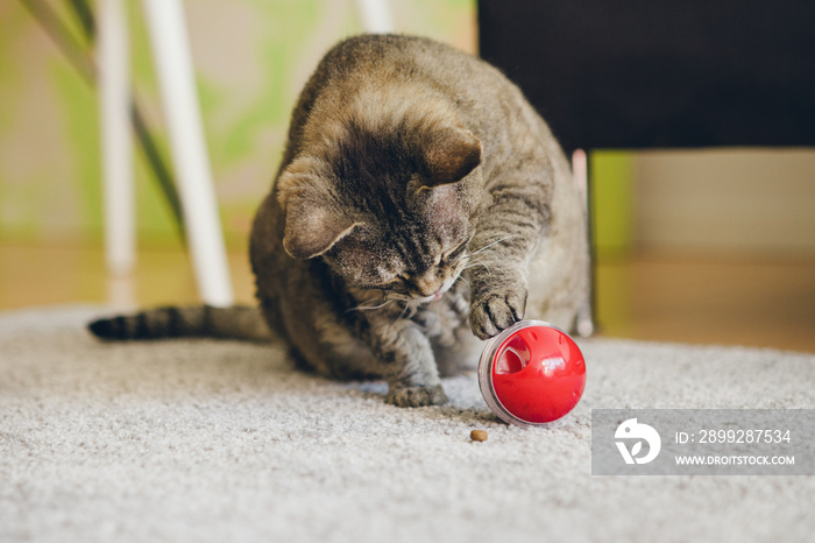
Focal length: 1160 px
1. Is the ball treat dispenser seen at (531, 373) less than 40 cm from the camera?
No.
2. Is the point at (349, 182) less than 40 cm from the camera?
No.
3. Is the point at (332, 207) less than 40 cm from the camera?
No.
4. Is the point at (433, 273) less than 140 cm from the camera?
Yes.
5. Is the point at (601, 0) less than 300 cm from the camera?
Yes.
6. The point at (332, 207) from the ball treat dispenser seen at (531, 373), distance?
6.9 in.
